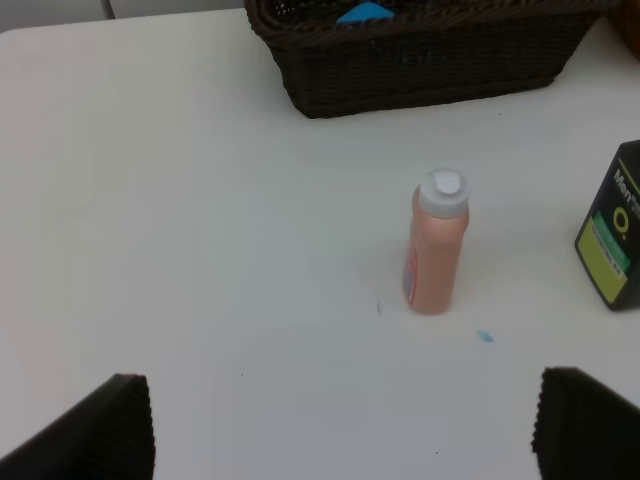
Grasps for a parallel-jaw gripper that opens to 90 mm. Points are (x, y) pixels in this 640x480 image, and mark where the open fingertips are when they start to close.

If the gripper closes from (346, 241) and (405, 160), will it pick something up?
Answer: No

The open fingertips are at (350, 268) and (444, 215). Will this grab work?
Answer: No

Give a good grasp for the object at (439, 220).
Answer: [[391, 214], [486, 228]]

